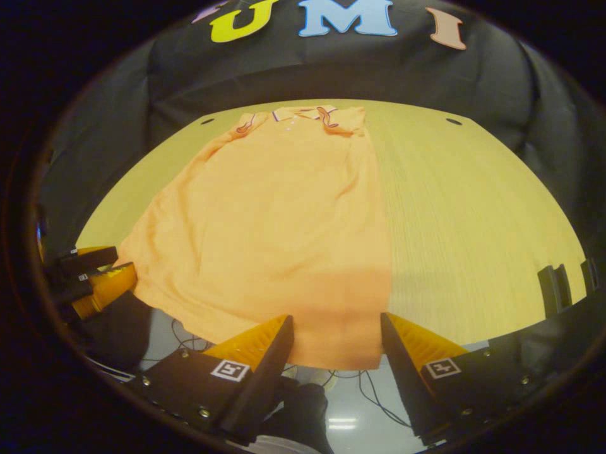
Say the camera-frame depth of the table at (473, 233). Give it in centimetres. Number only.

17.1

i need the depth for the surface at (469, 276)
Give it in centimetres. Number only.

14.1

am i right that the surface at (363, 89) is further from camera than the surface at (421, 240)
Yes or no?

Yes

